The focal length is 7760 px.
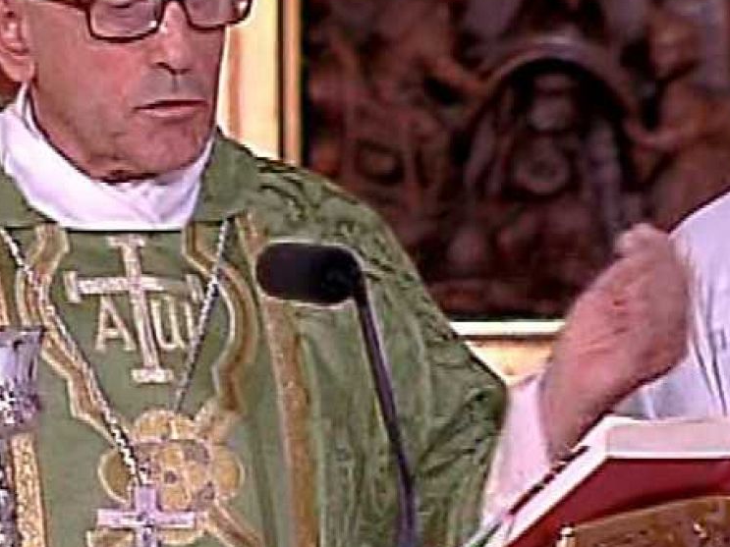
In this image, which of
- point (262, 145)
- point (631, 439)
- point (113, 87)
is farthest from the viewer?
point (262, 145)

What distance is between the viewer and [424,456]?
8.77 metres

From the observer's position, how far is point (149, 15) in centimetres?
840

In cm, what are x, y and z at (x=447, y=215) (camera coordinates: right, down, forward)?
(14, -10, 1336)

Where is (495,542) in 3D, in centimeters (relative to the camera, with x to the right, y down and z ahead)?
(12, 24, 701)

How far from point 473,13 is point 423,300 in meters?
4.21

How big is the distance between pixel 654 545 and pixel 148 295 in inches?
74.0

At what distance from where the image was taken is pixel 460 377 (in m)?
8.93

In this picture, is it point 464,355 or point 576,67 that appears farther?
point 576,67

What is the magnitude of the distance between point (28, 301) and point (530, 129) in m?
4.58

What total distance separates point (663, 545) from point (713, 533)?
47 millimetres

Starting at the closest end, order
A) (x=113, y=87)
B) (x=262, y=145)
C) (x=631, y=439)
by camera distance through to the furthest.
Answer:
(x=631, y=439)
(x=113, y=87)
(x=262, y=145)

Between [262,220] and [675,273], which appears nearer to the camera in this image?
[675,273]

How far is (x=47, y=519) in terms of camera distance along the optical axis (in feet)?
28.2

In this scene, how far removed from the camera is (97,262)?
8895 millimetres

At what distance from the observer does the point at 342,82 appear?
13195 millimetres

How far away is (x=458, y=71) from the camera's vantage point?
13316mm

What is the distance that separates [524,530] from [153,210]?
2025mm

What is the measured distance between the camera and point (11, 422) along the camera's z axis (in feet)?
24.1

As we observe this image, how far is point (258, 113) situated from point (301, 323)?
414 centimetres

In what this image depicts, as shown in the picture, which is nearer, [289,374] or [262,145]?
[289,374]

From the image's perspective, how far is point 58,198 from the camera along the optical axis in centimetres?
889

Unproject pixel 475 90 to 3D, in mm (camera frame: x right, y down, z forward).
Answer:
(189, -314, 13348)
